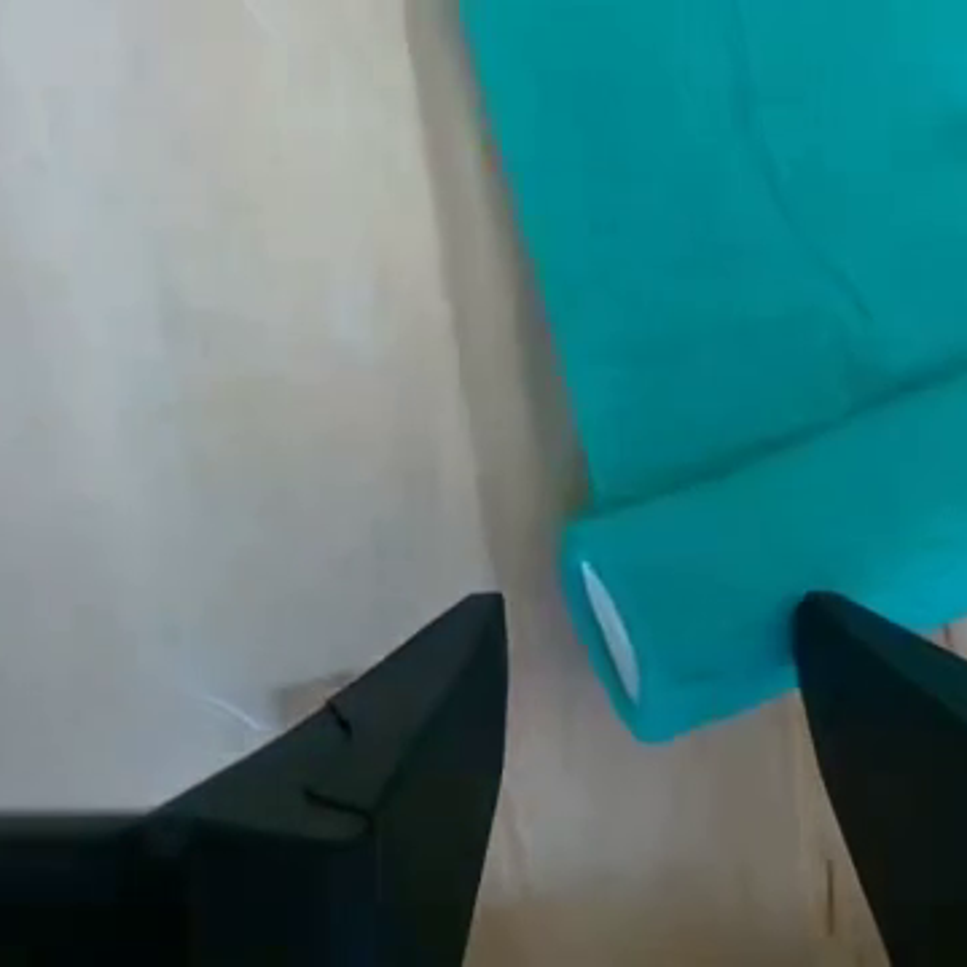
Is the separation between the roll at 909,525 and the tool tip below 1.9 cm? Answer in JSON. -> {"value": false}
